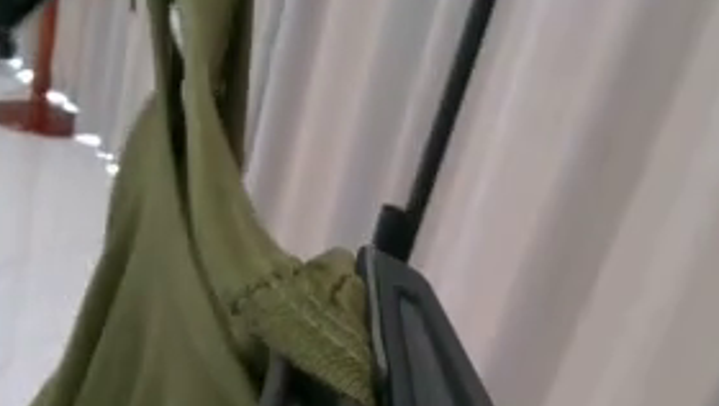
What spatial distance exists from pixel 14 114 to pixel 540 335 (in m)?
2.344

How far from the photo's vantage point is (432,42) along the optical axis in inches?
68.87

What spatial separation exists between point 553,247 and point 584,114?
9.34 inches

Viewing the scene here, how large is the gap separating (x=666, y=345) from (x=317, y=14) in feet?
3.768

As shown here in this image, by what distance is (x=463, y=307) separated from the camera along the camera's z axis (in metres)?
1.662

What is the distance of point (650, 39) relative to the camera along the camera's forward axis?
1.415m

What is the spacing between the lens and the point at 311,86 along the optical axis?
2.080 metres

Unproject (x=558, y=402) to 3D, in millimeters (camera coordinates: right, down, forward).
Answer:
(365, 368, 1533)

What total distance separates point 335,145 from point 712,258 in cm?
94.1

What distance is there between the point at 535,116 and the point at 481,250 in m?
0.277

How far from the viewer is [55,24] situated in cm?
331.9

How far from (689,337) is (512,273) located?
36.1 centimetres

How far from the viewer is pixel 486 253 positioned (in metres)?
1.659

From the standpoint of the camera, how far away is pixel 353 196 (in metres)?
1.948

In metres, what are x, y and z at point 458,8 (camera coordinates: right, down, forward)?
(0.187, -0.368, 1.687)

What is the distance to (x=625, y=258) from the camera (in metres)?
1.433

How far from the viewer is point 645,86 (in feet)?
4.663

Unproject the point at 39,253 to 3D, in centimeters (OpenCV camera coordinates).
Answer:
(-86.5, 13.4, 219.0)
